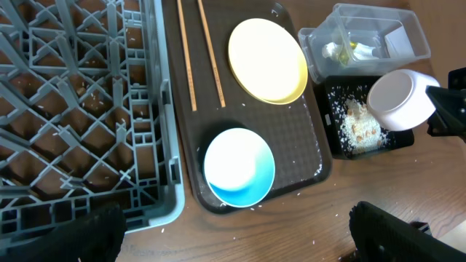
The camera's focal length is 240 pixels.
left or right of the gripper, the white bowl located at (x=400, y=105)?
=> right
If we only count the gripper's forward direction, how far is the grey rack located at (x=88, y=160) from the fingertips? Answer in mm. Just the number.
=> 194
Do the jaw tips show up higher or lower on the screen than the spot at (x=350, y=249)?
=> higher
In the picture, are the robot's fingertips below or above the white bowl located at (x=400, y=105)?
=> below
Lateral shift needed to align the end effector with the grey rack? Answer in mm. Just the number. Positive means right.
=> -196
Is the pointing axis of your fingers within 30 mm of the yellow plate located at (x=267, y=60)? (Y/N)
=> N
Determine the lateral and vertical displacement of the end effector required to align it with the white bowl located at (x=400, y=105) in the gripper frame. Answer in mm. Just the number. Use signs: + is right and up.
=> [289, -67]
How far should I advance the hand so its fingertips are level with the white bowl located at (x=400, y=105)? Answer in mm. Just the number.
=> 316
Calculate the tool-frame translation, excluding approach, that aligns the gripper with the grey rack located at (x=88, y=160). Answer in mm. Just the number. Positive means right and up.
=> [-196, -101]
